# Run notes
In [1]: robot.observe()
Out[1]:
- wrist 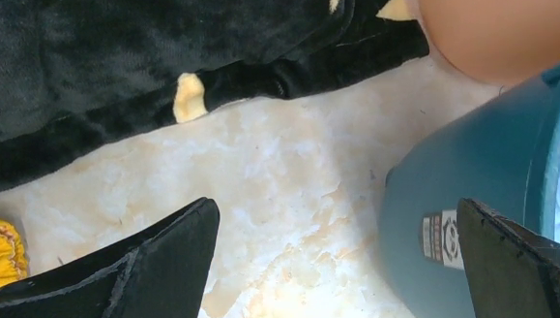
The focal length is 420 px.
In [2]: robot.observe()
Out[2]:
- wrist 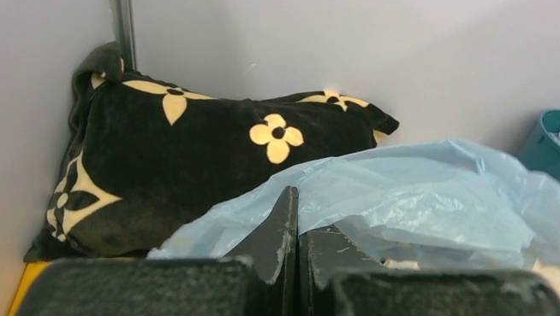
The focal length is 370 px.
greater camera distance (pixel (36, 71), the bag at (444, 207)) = pixel (36, 71)
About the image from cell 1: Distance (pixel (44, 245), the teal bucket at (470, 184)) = 14 inches
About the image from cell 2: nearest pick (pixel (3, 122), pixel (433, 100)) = pixel (3, 122)
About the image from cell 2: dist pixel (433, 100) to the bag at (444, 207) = 32 inches
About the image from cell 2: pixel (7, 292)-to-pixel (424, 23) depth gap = 9 inches
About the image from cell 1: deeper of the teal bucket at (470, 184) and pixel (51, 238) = pixel (51, 238)
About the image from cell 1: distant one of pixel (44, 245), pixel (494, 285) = pixel (44, 245)
